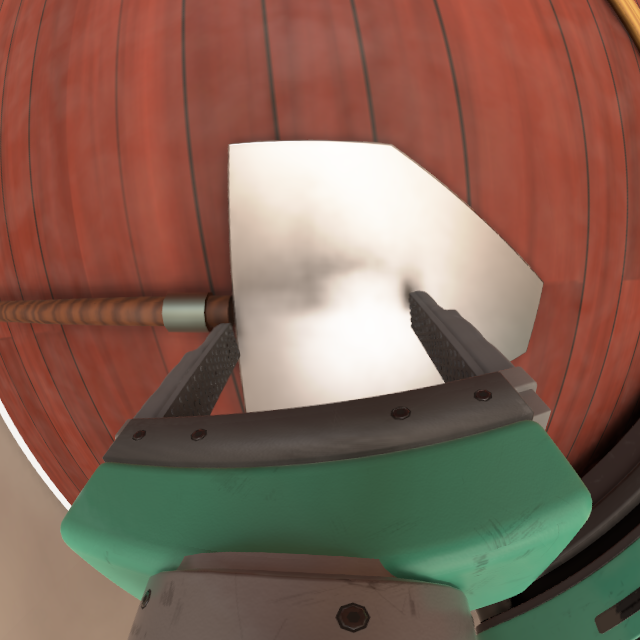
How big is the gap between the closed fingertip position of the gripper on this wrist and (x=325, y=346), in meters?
0.028

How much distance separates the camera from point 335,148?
0.161 meters

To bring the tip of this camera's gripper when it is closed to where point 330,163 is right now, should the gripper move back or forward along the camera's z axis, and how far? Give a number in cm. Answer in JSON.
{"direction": "back", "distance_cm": 2.1}

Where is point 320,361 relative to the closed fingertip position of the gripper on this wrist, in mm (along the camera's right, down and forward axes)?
(0, 26, 28)

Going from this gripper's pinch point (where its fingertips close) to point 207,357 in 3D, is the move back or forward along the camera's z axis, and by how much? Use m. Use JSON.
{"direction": "back", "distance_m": 0.039}

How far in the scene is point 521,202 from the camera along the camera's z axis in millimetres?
172

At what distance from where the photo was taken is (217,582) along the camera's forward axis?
0.027 meters

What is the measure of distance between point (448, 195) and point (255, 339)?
0.160 meters

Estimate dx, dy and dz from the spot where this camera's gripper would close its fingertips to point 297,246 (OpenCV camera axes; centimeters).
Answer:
(-1.4, -4.9, -0.2)

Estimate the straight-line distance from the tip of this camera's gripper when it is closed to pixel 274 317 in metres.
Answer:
0.035

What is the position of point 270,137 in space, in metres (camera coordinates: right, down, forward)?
(-0.031, -0.115, 0.167)

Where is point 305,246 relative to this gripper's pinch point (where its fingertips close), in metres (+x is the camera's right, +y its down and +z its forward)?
(-0.009, -0.049, -0.002)

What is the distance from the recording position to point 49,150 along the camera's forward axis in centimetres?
16.2

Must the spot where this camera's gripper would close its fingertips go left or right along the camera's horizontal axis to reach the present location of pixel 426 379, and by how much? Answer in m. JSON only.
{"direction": "right", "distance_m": 0.080}

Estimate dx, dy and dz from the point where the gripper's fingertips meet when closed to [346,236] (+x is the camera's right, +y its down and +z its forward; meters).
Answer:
(0.016, -0.054, -0.004)

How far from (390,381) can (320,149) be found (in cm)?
16.6

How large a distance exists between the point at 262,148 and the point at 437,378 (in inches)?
7.93

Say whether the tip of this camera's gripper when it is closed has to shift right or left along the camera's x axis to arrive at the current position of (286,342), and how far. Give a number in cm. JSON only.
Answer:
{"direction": "left", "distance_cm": 2.4}

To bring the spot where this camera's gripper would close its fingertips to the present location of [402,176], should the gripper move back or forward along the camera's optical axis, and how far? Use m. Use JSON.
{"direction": "back", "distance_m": 0.020}

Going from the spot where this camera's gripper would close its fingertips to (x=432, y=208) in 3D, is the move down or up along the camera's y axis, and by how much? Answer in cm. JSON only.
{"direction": "up", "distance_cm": 7.3}
